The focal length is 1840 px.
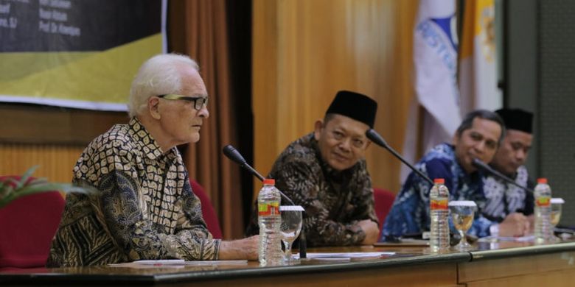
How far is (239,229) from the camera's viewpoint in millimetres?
9378

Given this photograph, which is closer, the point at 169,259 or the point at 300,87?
the point at 169,259

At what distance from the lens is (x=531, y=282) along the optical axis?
258 inches

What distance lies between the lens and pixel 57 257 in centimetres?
542

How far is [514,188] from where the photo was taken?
9.94m

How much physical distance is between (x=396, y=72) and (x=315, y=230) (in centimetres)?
402

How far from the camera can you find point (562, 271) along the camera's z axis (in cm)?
698

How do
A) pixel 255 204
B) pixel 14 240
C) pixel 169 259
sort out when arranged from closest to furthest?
pixel 169 259 < pixel 14 240 < pixel 255 204

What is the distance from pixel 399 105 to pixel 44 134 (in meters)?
3.75

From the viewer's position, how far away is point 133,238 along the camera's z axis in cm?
516

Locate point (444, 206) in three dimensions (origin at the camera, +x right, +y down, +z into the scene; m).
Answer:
(0.57, 0.23, 6.66)

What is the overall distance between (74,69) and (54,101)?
24 centimetres

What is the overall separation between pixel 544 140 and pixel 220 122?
392 centimetres

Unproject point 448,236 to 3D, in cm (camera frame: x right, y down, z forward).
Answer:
(58, 34, 663)

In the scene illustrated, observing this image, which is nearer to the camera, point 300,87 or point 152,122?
point 152,122

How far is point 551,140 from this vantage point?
12.5 m

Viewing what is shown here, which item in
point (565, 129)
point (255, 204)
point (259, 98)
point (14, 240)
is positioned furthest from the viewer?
point (565, 129)

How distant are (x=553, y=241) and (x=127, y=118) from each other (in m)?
2.07

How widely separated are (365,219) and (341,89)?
2.27 m

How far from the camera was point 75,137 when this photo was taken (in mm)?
8073

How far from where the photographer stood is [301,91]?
31.4 ft

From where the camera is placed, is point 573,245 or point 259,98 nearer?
point 573,245

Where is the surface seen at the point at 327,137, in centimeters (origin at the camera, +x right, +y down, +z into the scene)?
(17, -3, 773)
